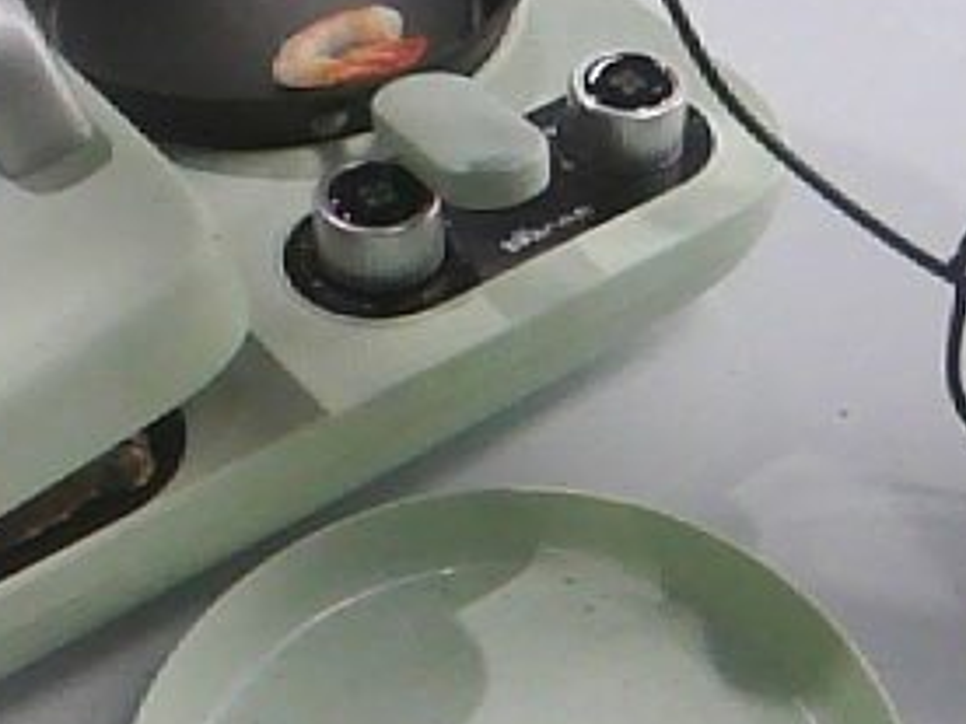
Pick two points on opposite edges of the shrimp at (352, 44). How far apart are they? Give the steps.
Real size ≈ 4.4 cm
Opposite edges: (274, 58), (416, 34)
Apparent size = √((416 − 274)² + (58 − 34)²) = 144 px
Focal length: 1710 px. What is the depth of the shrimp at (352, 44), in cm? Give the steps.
Depth = focal length × real size / apparent size = 1710 × 4.4 / 144 = 52.3 cm
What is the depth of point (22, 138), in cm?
37.7
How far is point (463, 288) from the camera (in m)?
0.448
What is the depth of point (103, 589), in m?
0.404
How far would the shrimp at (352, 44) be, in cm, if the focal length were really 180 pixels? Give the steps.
Depth = focal length × real size / apparent size = 180 × 4.4 / 144 = 5.5 cm
